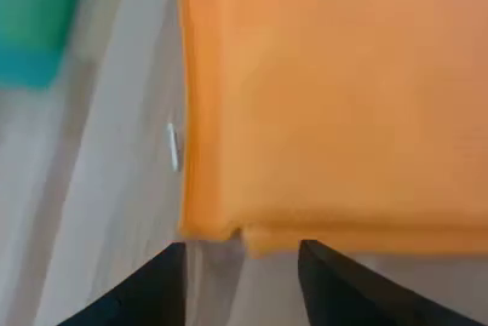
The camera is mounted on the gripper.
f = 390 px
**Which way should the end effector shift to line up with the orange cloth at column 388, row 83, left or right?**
I'm going with right.

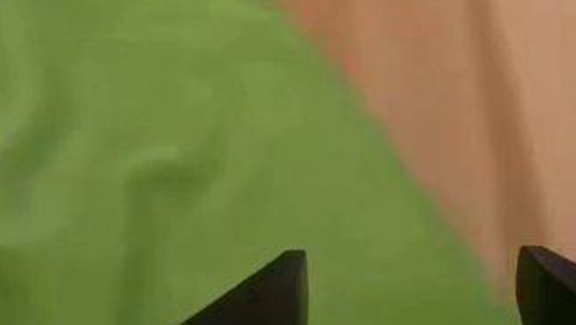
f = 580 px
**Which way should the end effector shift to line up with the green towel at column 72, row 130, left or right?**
I'm going with left.

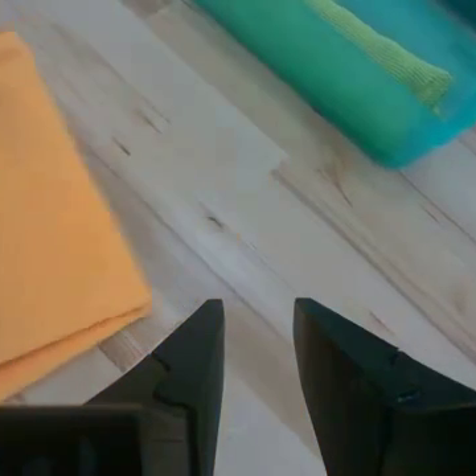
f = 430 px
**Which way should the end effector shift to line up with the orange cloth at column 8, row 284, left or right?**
I'm going with left.

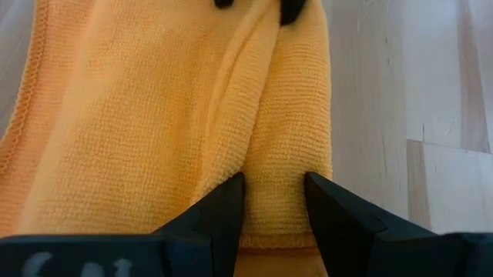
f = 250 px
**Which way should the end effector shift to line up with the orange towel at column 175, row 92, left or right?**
I'm going with left.

